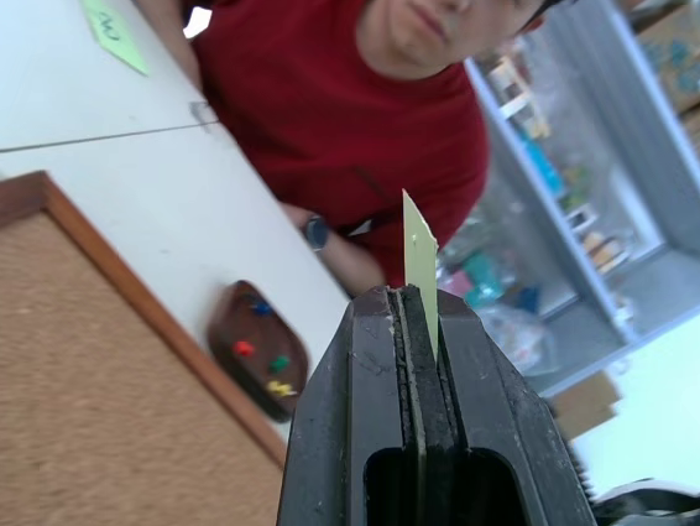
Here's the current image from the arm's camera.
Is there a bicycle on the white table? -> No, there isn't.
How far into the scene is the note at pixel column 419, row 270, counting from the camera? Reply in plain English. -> Depth: 9.0 cm.
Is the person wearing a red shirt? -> Yes, a red shirt.
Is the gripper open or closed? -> The gripper is closed on a thin, pale green piece.
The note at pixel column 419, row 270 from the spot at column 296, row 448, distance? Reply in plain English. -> The distance is about 4.1 cm.
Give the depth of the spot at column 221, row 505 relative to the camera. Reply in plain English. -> 21.2 cm.
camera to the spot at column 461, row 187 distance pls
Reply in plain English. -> Maybe 77.2 cm.
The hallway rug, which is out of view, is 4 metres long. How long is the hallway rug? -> 4 metres
